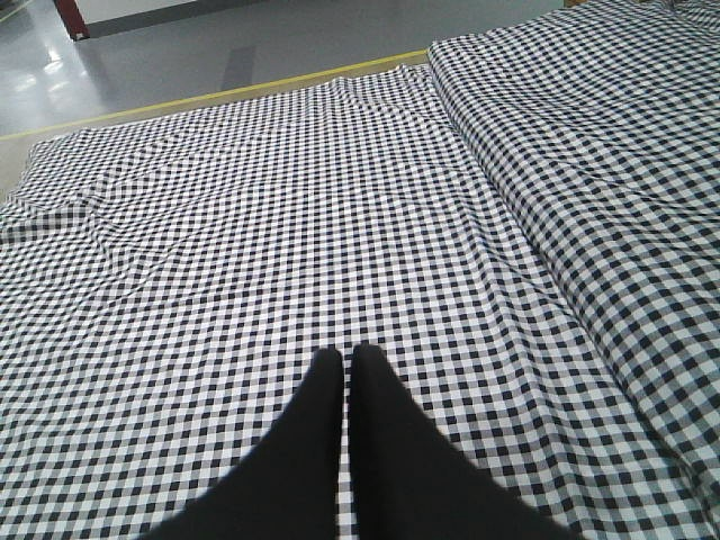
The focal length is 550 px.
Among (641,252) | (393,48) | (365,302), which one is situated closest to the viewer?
(641,252)

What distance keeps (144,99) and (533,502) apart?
3252 mm

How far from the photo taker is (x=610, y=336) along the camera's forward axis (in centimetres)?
57.6

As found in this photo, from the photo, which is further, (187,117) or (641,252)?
(187,117)

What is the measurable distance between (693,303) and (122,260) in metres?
0.828

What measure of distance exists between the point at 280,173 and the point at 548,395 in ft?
2.241

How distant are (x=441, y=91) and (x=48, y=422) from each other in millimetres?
941

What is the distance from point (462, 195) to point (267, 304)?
367 mm

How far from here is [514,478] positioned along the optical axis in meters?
0.523

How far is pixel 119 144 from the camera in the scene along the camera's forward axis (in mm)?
1370

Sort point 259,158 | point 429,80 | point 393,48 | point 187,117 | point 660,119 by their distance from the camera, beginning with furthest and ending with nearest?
point 393,48
point 187,117
point 429,80
point 259,158
point 660,119

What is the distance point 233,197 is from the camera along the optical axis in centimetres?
105.5

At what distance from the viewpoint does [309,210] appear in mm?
966

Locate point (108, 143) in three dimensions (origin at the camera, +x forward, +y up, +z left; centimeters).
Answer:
(138.9, 25.4, 59.1)

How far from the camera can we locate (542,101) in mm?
972

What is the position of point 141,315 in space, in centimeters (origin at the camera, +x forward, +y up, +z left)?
(82.6, -10.3, 30.4)

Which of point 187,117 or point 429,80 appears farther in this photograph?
point 187,117

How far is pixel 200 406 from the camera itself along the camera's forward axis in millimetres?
668

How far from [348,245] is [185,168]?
50.8cm

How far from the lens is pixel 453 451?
0.255 feet

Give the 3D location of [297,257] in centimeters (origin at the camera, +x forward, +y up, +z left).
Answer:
(86.6, -1.7, 7.7)

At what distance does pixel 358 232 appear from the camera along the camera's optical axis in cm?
88.8

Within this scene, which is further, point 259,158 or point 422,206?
point 259,158
